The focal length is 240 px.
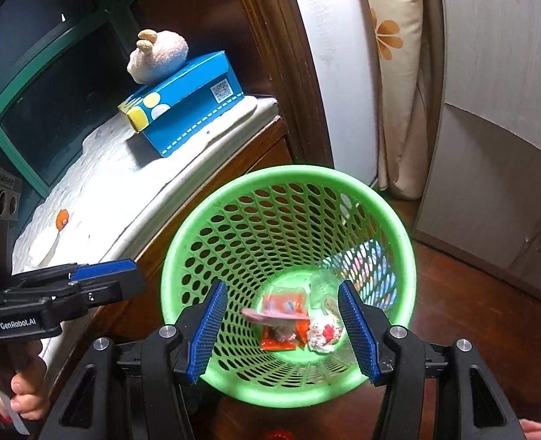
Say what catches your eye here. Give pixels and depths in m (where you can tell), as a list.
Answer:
- plush toy [161,55]: 0.239 m
- orange wrapper [280,340]: 0.390 m
- pink scrap [273,315]
- floral curtain [396,71]: 0.406 m

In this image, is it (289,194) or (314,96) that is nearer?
(289,194)

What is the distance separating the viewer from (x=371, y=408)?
1.498 feet

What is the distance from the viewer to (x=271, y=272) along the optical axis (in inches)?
17.94

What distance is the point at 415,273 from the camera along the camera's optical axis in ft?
0.620

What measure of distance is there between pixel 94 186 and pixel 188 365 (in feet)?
1.546

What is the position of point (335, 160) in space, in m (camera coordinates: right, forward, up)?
(0.152, 0.532, 0.141)

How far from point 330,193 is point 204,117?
0.671 ft

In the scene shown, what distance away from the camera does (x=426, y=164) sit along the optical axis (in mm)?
684

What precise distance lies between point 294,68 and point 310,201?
200 mm

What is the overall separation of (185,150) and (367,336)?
0.294 meters

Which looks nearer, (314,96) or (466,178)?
(314,96)

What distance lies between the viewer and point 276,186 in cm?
32.1

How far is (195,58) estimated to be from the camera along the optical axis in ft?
1.016

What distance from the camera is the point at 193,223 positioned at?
0.942ft

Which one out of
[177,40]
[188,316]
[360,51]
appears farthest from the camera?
[360,51]

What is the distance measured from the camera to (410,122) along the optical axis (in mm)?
553

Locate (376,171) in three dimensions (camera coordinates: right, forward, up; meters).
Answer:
(0.380, 0.791, 0.177)
